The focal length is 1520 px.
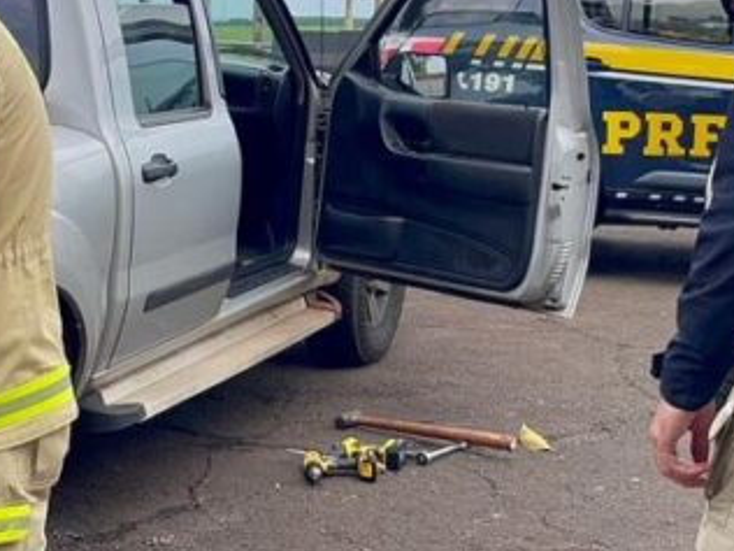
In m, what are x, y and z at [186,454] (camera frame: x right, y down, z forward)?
(-0.66, 0.66, 5.59)

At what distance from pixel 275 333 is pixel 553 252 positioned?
118cm

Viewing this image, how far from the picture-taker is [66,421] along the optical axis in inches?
108

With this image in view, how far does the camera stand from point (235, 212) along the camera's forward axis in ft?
17.2

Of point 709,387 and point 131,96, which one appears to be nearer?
point 709,387

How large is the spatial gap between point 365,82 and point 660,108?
3850 mm

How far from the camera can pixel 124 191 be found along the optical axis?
440cm

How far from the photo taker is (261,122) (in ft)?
19.7

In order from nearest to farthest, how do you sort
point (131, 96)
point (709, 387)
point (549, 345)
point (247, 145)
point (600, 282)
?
point (709, 387), point (131, 96), point (247, 145), point (549, 345), point (600, 282)

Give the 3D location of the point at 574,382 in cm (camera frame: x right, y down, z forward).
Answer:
(93, 48, 700)

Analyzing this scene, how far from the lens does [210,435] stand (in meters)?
5.84

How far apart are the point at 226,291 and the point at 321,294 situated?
3.64ft

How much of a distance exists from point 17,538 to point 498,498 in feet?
9.80

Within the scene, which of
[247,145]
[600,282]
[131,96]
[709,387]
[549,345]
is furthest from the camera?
[600,282]

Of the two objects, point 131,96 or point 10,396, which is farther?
point 131,96

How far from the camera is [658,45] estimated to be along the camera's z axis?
8.85 m

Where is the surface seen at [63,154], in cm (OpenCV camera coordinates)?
(-85, -34, 419)

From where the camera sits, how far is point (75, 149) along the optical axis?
168 inches

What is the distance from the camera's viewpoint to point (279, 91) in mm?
5980

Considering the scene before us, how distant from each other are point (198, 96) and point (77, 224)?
3.71ft

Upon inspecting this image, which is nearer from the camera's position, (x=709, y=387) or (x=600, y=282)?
(x=709, y=387)

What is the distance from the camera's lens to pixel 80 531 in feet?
15.5

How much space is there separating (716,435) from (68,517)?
274 cm
